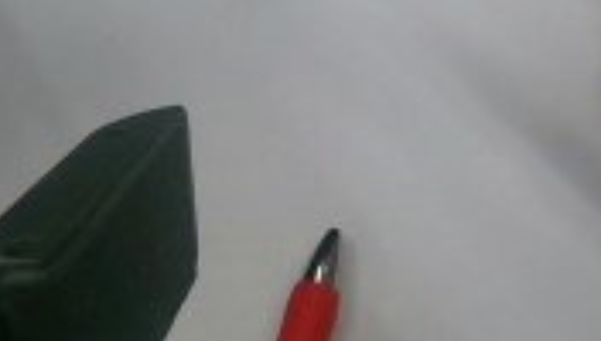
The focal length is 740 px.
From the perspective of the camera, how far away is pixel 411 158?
0.20 metres

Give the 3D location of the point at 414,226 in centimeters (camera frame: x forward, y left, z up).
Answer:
(18.8, -2.9, -1.4)

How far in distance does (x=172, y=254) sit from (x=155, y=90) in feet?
0.47

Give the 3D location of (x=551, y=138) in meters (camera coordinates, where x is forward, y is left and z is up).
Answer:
(0.197, -0.069, 0.009)

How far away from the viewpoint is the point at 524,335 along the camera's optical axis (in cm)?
16.7

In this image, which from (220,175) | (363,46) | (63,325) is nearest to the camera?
(63,325)

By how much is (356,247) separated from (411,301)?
20 millimetres

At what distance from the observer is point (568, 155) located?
193mm

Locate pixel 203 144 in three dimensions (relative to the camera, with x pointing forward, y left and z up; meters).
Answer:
(0.214, 0.027, 0.008)

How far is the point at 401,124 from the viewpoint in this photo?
0.21m

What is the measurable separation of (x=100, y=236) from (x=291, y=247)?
4.70 inches

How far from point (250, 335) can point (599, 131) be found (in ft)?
0.35

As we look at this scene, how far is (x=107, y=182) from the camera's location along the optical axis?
0.08m

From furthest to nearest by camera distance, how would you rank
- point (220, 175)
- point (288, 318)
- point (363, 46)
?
point (363, 46)
point (220, 175)
point (288, 318)

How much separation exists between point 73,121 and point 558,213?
0.457 feet

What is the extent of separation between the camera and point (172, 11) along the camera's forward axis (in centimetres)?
24.7

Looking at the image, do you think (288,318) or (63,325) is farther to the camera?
(288,318)

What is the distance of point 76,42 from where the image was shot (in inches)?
9.60

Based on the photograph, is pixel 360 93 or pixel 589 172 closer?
pixel 589 172

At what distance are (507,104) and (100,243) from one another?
15.7 centimetres

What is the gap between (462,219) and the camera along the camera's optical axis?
0.19m

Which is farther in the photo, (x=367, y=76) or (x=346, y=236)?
(x=367, y=76)

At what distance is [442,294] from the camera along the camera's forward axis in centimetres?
17.6
